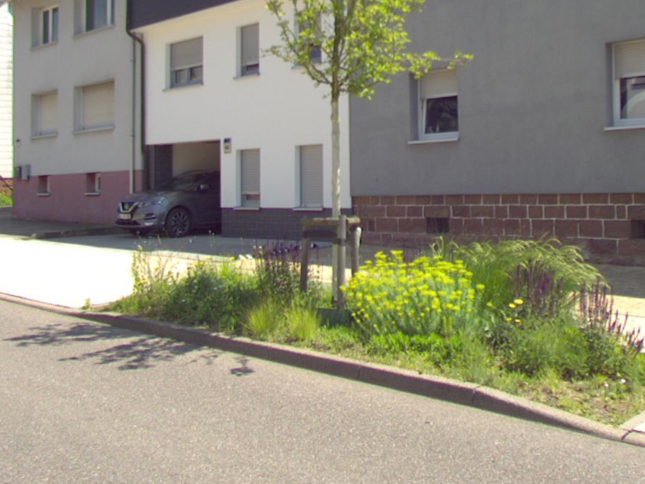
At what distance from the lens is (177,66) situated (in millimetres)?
19170

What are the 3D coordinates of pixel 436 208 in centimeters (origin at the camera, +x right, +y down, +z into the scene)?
(203, -60, 1379)

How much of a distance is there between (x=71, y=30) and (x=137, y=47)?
359cm

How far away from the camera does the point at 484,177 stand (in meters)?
13.0

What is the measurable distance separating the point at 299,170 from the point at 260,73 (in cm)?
239

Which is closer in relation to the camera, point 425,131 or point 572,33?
point 572,33

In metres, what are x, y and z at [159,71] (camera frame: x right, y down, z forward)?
(-4.12, -4.20, 19.48)

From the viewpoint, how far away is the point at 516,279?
261 inches

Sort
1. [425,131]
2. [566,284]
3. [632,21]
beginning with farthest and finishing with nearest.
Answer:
1. [425,131]
2. [632,21]
3. [566,284]

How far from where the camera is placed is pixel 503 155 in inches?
501

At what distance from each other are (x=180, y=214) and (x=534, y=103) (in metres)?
9.19

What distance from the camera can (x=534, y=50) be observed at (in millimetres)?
12120

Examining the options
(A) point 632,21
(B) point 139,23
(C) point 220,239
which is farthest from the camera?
(B) point 139,23

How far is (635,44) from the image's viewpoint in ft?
37.1

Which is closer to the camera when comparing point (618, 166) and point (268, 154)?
point (618, 166)

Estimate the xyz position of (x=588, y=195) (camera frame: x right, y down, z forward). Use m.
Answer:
(4.11, -0.69, 11.79)

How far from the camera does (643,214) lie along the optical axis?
11.2m

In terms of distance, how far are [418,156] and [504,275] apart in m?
7.54

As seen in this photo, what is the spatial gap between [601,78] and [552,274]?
6121 mm

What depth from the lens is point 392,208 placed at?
47.7ft

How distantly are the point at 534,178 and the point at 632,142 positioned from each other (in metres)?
1.69

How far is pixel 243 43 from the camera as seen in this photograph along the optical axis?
57.2 ft
